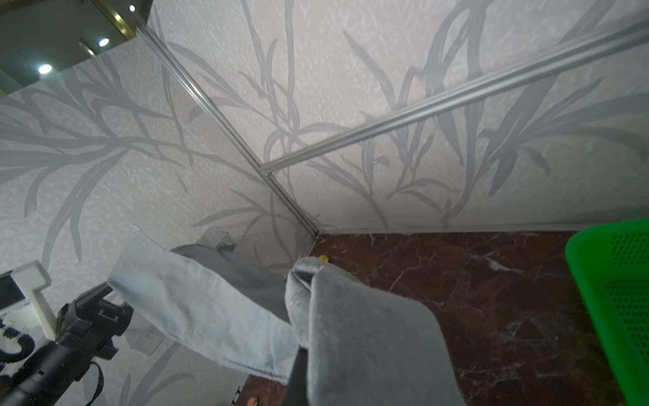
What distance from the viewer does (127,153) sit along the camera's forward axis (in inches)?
26.52

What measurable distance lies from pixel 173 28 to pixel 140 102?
0.229 m

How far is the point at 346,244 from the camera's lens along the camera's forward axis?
0.939 meters

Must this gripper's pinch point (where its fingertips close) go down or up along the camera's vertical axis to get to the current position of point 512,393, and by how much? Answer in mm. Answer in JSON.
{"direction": "down", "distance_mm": 269}

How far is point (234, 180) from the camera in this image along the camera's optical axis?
89.8 cm

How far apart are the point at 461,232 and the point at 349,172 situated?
1.243ft

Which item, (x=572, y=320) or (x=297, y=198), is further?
(x=297, y=198)

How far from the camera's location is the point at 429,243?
28.09 inches

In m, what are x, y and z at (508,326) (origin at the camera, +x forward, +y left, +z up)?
(0.476, -0.402, -0.238)

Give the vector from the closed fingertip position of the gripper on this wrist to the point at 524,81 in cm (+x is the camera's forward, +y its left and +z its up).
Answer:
(29.4, -35.5, 24.8)

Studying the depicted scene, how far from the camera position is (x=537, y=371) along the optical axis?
1.352 feet

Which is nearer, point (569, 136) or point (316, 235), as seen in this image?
point (569, 136)

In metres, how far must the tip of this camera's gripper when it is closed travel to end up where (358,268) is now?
0.758

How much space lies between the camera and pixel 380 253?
0.805 metres

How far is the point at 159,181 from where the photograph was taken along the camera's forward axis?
72.4 centimetres

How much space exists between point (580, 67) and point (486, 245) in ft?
1.281

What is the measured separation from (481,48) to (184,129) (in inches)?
33.09

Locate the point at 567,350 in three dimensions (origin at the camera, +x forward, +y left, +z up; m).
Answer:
(0.409, -0.451, -0.243)

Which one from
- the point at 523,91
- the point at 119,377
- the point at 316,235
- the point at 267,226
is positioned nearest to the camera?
the point at 523,91

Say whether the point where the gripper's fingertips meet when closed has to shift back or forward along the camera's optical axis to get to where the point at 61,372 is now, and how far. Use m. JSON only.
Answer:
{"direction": "forward", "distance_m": 0.183}

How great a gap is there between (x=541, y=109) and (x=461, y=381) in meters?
0.522

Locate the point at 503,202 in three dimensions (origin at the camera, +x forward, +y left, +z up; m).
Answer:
(0.598, -0.491, 0.005)

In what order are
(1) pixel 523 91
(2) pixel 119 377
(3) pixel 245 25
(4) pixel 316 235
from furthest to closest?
(4) pixel 316 235
(2) pixel 119 377
(3) pixel 245 25
(1) pixel 523 91

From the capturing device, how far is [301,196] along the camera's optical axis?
1.007m

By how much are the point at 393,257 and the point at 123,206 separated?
835 millimetres

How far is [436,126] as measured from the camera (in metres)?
0.542
